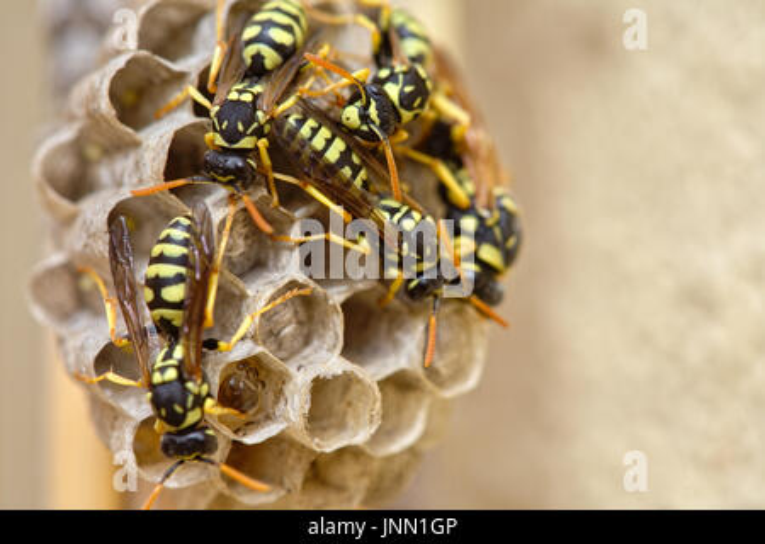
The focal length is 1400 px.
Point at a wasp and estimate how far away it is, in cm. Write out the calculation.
Location: (179, 334)
Opposite edges: (162, 232), (189, 459)
Apparent size = sqrt((189 - 162)^2 + (459 - 232)^2) = 229 px
Physical size: about 1.3 cm
Depth = focal length * physical size / apparent size = 1400 * 1.3 / 229 = 7.9 cm
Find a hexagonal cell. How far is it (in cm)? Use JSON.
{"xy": [267, 468], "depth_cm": 8.5}
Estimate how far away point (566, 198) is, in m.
0.113
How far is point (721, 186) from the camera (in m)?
0.099
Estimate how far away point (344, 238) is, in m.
0.080
